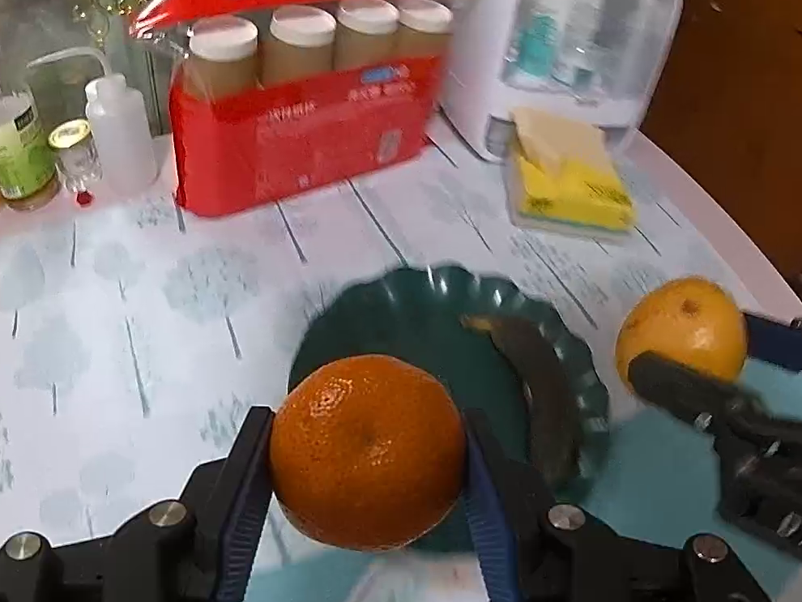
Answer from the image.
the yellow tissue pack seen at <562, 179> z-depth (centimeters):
47
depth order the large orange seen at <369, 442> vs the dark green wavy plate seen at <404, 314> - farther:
dark green wavy plate
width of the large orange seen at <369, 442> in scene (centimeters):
4
